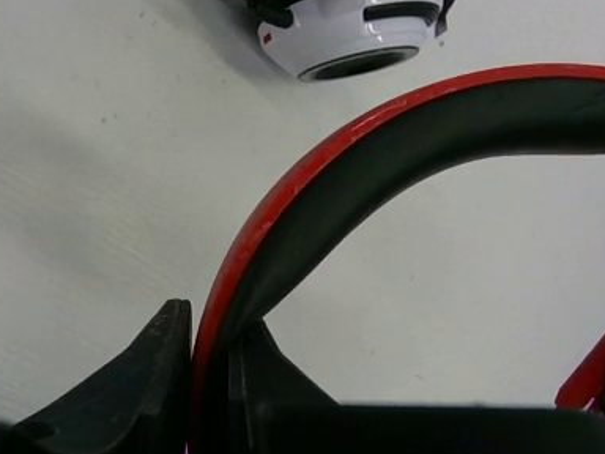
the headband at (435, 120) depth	11.8 centimeters
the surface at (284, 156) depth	38.2 centimeters
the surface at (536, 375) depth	60.1 centimeters
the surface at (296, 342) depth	40.2 centimeters
